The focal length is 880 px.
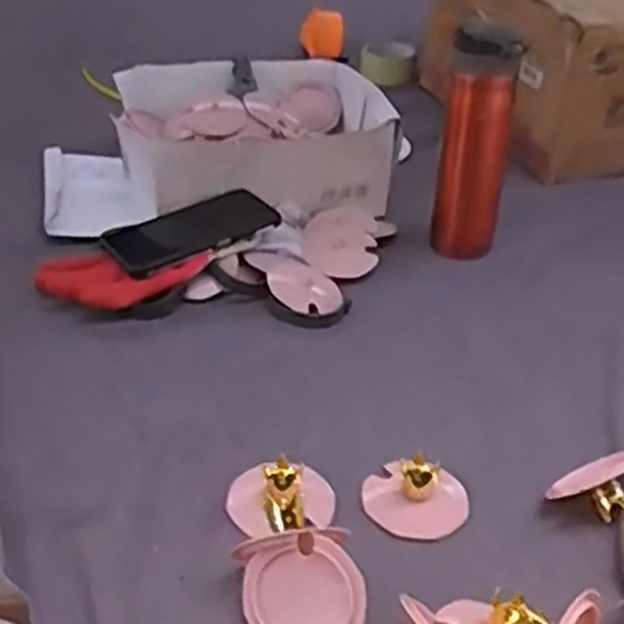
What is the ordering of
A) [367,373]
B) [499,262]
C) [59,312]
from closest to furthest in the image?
[367,373], [59,312], [499,262]

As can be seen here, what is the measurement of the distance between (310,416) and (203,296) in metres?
0.203

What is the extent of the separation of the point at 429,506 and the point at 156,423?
21.8 cm

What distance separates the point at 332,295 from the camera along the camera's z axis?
0.849m

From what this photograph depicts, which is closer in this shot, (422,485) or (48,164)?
(422,485)

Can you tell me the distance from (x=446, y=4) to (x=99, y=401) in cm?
87.1

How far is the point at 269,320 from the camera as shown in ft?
2.635

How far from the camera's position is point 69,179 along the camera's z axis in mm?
998

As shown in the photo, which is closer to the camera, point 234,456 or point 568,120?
point 234,456

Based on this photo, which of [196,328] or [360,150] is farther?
[360,150]

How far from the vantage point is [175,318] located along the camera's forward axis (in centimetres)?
81.2

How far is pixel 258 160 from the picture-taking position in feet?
2.970

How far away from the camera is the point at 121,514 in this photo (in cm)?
62.8

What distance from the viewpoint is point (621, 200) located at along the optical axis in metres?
1.024

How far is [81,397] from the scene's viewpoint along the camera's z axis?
70.2 cm

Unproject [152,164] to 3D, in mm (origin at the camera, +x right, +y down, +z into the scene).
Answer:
(-172, -157, 941)

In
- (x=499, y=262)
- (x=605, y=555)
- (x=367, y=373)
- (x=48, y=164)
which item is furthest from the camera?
(x=48, y=164)

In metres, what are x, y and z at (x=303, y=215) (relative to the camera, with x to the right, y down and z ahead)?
(-0.010, -0.102, 0.941)

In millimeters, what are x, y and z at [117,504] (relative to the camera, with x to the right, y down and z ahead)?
(-142, 141, 631)

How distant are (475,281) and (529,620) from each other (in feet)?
1.389

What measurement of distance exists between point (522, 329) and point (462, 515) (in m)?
0.231

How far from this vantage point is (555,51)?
1.047 m

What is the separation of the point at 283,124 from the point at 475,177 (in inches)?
10.11
